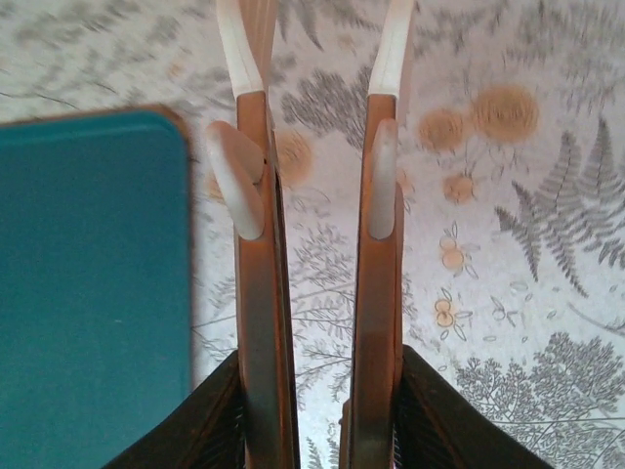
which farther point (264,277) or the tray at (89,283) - The tray at (89,283)
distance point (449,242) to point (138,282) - 8.0 inches
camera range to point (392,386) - 3.0 inches
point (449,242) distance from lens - 9.2 inches
